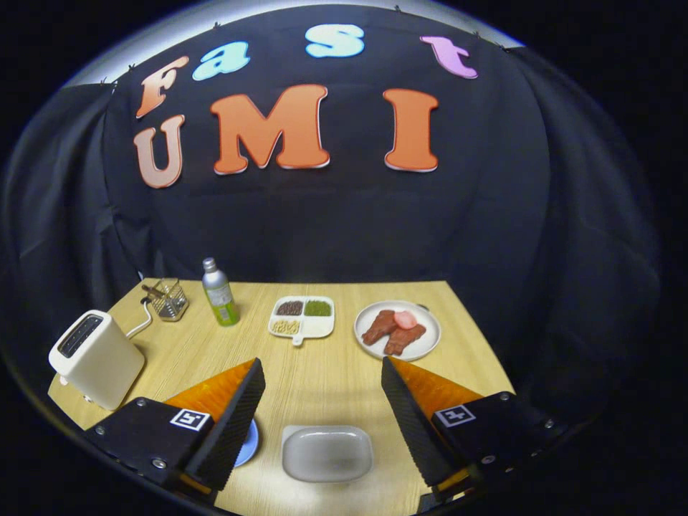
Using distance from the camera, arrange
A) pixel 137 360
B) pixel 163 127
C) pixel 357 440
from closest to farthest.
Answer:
pixel 357 440 → pixel 137 360 → pixel 163 127

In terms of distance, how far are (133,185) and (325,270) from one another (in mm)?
976

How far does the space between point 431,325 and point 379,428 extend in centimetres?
30.6

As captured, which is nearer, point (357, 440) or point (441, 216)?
point (357, 440)

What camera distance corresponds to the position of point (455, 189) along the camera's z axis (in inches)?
24.88

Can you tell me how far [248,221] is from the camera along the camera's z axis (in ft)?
2.352

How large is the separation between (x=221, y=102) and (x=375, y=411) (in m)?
0.987

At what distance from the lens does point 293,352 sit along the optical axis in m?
0.462

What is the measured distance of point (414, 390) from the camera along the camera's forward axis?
0.319 feet

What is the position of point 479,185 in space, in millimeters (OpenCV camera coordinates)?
(431, -265, 621)

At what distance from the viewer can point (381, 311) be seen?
1.878 ft

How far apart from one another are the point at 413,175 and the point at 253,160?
1.542 ft

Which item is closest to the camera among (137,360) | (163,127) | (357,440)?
(357,440)

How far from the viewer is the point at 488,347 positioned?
44.7 cm

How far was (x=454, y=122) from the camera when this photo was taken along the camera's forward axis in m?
0.529

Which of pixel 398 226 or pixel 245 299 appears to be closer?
pixel 245 299

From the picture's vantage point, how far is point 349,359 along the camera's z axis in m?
0.448

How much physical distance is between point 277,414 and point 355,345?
0.795 feet

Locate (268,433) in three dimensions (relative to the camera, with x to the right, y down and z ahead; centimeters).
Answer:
(-11.6, 33.2, 26.6)

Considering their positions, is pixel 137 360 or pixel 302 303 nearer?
pixel 137 360

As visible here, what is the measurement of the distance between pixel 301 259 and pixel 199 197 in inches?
17.61

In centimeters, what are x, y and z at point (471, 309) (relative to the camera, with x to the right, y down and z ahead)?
(51.7, 22.7, 82.7)

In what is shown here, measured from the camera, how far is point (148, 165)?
0.623 m
